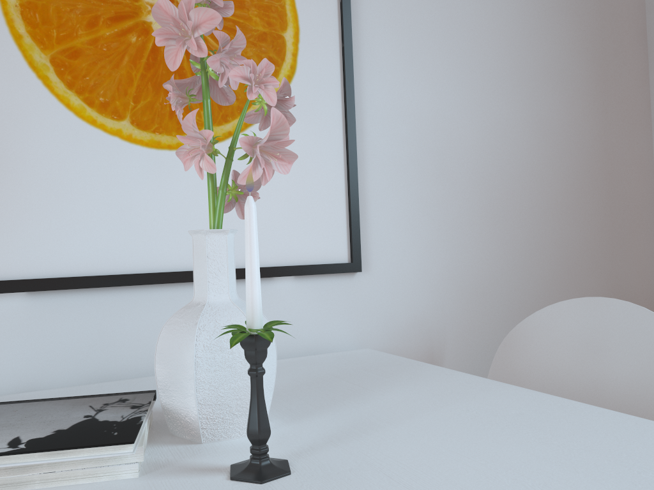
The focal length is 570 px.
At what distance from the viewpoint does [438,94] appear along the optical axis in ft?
4.42

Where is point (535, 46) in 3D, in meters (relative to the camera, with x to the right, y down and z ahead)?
(0.60, -0.51, 1.50)

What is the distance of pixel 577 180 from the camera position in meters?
1.55

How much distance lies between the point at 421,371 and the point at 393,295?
1.07 ft

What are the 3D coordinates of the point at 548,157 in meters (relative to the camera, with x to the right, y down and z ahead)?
(0.63, -0.21, 1.50)

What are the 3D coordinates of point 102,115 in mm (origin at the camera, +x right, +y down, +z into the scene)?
(-367, -218, 1001)

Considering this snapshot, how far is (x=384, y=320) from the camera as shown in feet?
4.12

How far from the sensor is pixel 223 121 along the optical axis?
3.61 ft

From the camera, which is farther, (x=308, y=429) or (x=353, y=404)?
(x=353, y=404)

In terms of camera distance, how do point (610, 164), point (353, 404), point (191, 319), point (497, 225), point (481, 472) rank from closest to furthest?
1. point (481, 472)
2. point (191, 319)
3. point (353, 404)
4. point (497, 225)
5. point (610, 164)

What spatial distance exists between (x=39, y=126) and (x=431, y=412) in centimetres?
77

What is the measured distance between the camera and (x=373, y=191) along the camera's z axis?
126 centimetres

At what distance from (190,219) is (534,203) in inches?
35.9

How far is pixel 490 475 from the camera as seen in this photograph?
513 mm

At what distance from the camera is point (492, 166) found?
142cm

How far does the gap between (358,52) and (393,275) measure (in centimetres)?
50

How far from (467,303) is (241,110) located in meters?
0.70

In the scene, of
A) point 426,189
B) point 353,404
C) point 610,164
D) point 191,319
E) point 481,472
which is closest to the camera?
point 481,472

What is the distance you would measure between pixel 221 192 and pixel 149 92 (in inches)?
17.9

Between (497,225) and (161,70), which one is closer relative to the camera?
(161,70)

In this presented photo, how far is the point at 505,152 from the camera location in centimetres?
144

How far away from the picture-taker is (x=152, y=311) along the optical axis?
40.8 inches

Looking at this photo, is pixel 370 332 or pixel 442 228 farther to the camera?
pixel 442 228
